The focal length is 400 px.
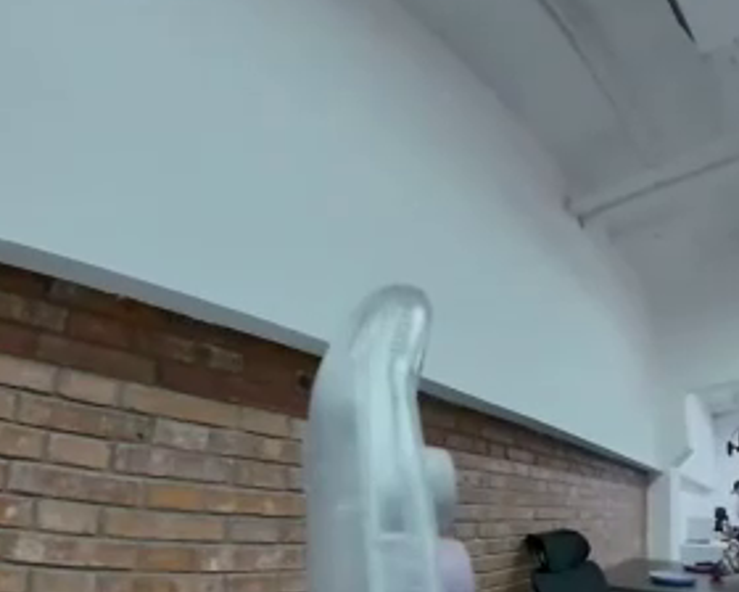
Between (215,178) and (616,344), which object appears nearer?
(215,178)

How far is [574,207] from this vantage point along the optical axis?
7.220 feet

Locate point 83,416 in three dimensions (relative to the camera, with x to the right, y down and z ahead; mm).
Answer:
(-502, 178, 586)

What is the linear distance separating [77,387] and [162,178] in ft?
1.30

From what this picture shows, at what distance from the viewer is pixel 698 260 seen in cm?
295.6

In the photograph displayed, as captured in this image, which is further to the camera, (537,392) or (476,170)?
(476,170)

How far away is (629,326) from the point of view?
2.55 meters

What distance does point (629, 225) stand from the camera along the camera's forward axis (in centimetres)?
275.9

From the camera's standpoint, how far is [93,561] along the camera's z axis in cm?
48.8

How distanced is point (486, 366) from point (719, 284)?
3216 mm

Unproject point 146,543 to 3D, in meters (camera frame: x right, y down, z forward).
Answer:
(-0.408, 0.412, 0.556)

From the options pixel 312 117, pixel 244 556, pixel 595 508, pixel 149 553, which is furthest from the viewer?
pixel 595 508

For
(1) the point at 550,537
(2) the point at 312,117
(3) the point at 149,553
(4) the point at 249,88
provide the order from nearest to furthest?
(3) the point at 149,553, (4) the point at 249,88, (2) the point at 312,117, (1) the point at 550,537

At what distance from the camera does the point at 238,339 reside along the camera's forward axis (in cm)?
83.7

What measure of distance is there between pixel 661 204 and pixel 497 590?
275.2cm

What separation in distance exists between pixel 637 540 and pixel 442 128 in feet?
9.69

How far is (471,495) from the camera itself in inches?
44.66

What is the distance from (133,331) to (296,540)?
1.801ft

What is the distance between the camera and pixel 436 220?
1230 mm

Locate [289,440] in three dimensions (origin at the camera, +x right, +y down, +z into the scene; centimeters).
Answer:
(-18.0, 30.8, 82.1)

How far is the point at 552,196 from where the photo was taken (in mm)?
2066

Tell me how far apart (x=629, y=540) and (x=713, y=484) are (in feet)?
9.20
